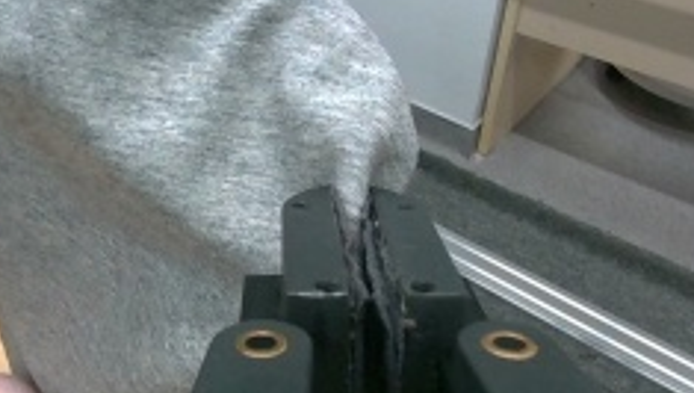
Measured from the camera, the surface at <547, 267> is 130 cm away.
Relative to the camera, the surface at <441, 308> sits at a depth of 8 cm.
The surface at <423, 158> lies at roughly 155 cm from the camera.
The real-world distance between the surface at <423, 158> and the surface at <521, 220> is approximately 28 cm.
